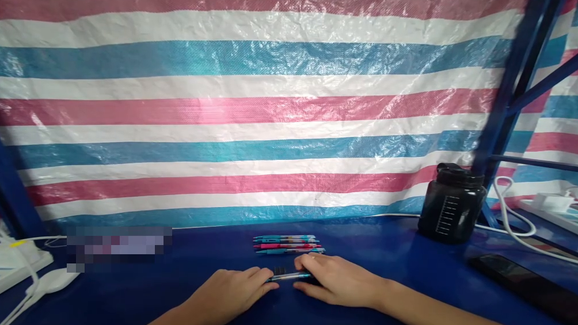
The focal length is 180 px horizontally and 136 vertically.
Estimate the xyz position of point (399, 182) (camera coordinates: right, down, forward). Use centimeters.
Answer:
(30.7, 7.4, 53.0)

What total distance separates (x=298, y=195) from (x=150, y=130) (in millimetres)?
450

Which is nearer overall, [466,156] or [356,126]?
[356,126]

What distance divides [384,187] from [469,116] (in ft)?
1.077

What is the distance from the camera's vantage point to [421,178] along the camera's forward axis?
1.859 ft

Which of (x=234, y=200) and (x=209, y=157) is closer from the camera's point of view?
(x=209, y=157)

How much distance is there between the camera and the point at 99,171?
469 mm

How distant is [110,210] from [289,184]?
1.737 ft

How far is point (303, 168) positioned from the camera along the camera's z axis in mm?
524

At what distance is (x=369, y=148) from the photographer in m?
0.503

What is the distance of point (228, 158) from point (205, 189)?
148 mm

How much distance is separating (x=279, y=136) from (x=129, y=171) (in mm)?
433

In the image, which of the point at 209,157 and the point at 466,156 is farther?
the point at 466,156

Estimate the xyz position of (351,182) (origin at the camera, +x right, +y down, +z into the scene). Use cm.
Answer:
(17.3, 7.4, 51.7)

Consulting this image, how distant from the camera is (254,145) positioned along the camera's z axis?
474 mm

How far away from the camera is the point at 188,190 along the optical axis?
52.7 cm

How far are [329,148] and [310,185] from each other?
0.502ft

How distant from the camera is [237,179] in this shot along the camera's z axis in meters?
0.525

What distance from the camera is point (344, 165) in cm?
53.4

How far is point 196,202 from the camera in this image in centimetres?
53.8

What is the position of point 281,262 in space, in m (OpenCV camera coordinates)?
(-0.014, 0.255, 0.357)
